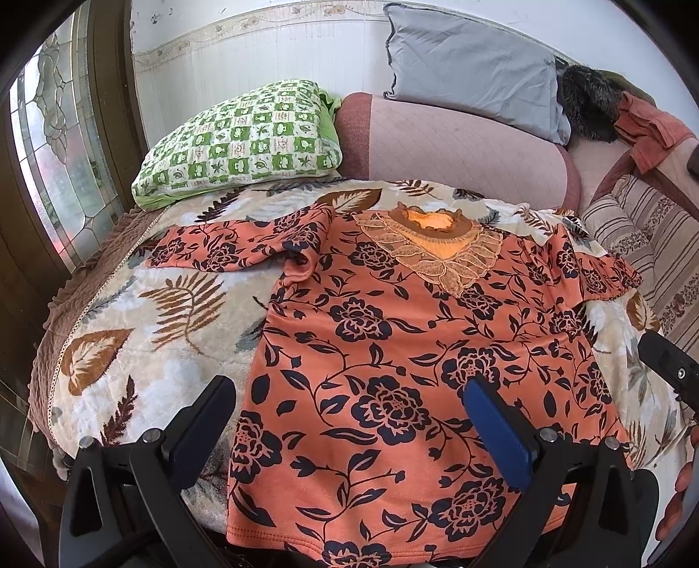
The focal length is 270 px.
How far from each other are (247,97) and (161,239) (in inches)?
16.32

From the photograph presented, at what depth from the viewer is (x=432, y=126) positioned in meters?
0.572

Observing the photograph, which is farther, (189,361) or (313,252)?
(313,252)

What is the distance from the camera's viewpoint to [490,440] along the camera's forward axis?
0.080m

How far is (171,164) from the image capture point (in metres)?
0.435

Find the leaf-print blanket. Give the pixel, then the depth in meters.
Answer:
(144,349), 0.267 meters

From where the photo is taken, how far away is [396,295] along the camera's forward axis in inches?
13.79

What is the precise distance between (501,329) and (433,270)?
135mm

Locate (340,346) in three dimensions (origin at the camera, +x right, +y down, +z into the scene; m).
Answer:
(-0.008, 0.050, 0.284)

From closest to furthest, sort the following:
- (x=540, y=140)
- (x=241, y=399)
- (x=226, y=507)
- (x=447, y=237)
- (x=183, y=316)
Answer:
(x=226, y=507)
(x=241, y=399)
(x=183, y=316)
(x=447, y=237)
(x=540, y=140)

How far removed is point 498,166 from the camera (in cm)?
58.4

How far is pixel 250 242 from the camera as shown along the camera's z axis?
41.4cm

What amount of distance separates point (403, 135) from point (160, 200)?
0.622 metres

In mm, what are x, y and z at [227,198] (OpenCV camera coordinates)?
(-272, -229, 527)

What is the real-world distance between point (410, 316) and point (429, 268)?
0.104 meters

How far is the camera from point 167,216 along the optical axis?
0.488 metres

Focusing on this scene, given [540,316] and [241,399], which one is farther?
[540,316]

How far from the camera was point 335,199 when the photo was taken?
52.9cm
